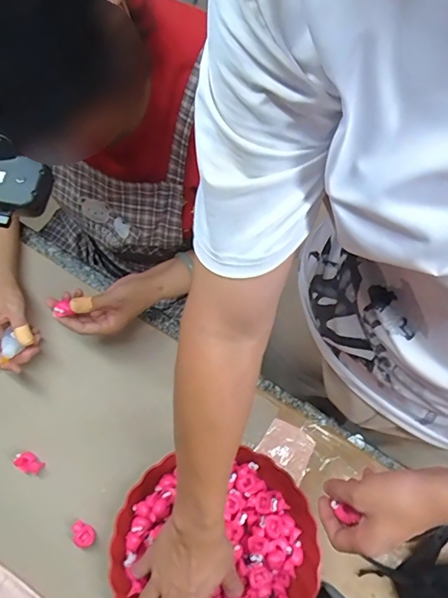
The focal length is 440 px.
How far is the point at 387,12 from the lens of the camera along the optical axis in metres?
0.185

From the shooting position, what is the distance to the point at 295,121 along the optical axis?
0.239 m

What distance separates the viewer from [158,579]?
1.567 ft

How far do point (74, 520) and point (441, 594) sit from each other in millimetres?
454

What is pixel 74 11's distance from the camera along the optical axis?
1.177ft

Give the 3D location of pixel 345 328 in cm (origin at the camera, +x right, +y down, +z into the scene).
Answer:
(12.5, 3.0, 45.5)

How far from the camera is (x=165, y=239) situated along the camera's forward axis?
64.4 cm

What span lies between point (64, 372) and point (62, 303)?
13.2 centimetres

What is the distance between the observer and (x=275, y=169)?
0.842 feet

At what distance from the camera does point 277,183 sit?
0.262 meters

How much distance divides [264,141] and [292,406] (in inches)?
18.14

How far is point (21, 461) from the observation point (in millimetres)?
581

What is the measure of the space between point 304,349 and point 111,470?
320mm

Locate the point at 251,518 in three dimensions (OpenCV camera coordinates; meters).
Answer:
(0.034, 0.276, 0.556)

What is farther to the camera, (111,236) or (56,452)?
(111,236)

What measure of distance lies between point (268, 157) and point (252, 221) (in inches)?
1.62

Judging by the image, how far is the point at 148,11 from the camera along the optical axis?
435mm

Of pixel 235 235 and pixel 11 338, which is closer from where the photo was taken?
pixel 235 235

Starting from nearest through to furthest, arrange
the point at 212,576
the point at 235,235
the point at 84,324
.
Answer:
1. the point at 235,235
2. the point at 212,576
3. the point at 84,324

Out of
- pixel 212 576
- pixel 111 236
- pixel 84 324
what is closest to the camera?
pixel 212 576

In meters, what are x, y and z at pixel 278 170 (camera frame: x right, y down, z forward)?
(0.032, -0.075, 0.257)

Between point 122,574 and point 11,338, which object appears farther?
point 11,338

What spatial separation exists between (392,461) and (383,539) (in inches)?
9.41
